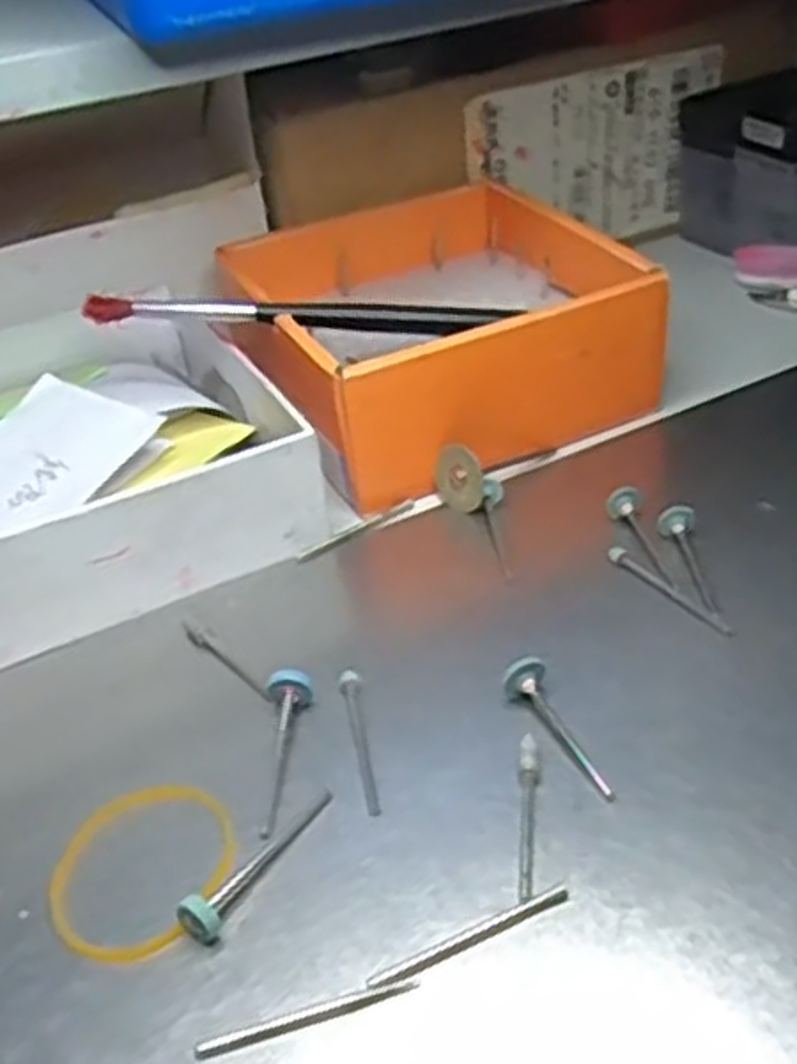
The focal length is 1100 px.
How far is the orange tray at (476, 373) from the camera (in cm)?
38.7
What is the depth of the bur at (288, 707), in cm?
25.8
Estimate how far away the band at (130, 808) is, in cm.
23.8
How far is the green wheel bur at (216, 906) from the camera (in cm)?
23.5
